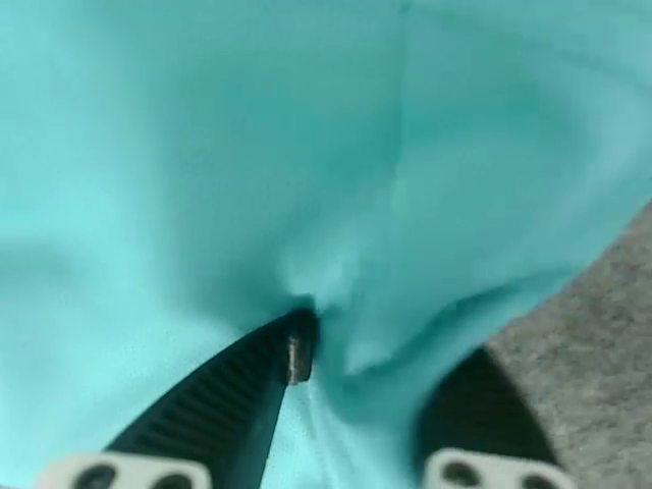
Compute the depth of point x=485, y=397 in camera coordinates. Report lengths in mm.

around 94 millimeters

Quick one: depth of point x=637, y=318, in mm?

around 113 millimeters

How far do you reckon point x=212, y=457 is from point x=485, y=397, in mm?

around 54 millimeters

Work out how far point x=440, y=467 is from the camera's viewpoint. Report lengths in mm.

around 75 millimeters

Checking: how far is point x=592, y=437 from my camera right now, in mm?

around 136 millimeters

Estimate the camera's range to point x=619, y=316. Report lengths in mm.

around 113 millimeters

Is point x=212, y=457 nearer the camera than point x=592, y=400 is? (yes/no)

yes

